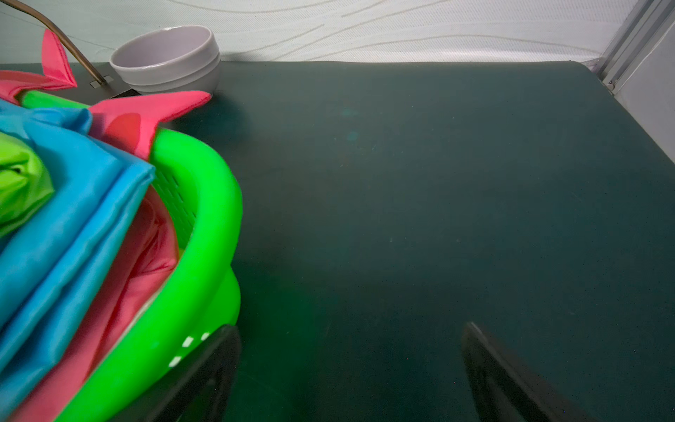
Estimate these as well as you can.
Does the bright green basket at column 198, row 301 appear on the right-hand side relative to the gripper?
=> No.
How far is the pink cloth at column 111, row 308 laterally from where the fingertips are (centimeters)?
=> left by 10.8
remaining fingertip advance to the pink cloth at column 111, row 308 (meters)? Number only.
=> 0.016
